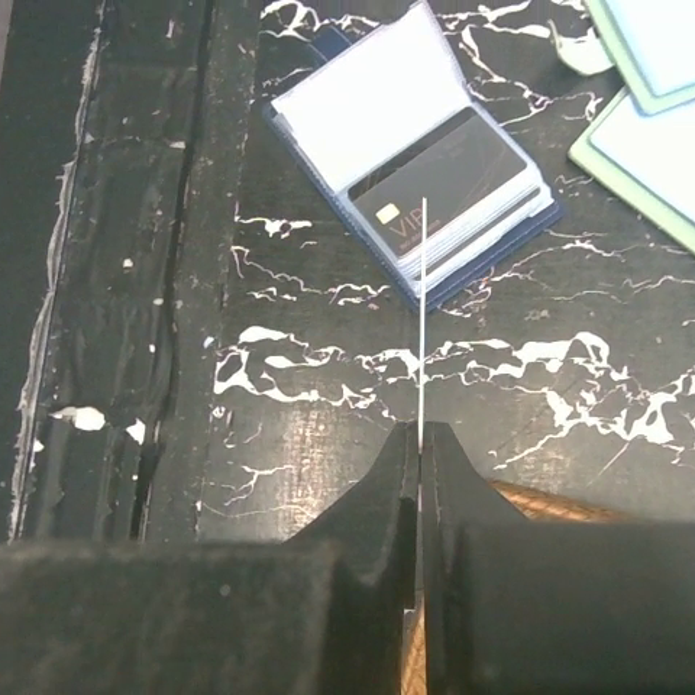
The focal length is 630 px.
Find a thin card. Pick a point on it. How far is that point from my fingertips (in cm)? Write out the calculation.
Where the fingertips would meet: pixel (397, 428), depth: about 14.9 cm
Thin card: pixel (462, 159), depth: about 34.0 cm
Ahead = object depth - fingertip depth = 34.0 - 14.9 = 19.1 cm
Right of the fingertips: about 2.5 cm
Down from the fingertips: about -12.3 cm
Distance = sqrt(ahead^2 + right^2 + down^2) = sqrt(19.1^2 + 2.5^2 + (-12.3)^2) = 22.9 cm
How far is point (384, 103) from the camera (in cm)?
34.9
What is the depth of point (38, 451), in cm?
34.5
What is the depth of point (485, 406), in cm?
34.1
